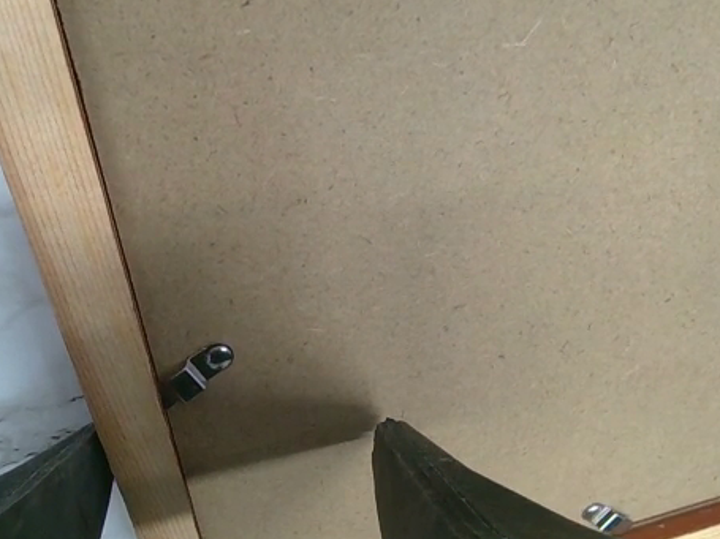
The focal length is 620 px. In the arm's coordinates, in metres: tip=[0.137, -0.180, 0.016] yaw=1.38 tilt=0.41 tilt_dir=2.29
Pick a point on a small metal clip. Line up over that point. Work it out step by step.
Small metal clip: pixel (203, 365)
Going straight down, the gripper lands at: (242, 423)
Error right in the image ≈ -0.009 m
Error up in the image ≈ 0.018 m
Image right, in the arm's axes = (cos(yaw), sin(yaw)) = (cos(1.38), sin(1.38)) = (0.190, 0.982)
Image up, in the arm's axes = (-sin(yaw), cos(yaw)) = (-0.982, 0.190)
Move = error right * image right + error up * image up = -0.009 * (0.190, 0.982) + 0.018 * (-0.982, 0.190) = (-0.019, -0.005) m
Goal = tip + move = (0.137, -0.180) + (-0.019, -0.005) = (0.118, -0.185) m
Length of the move = sqrt((-0.019)^2 + (-0.005)^2) = 0.01965 m
Lined up before moving (within 0.02 m)? 0.01965 < 0.02, so yes
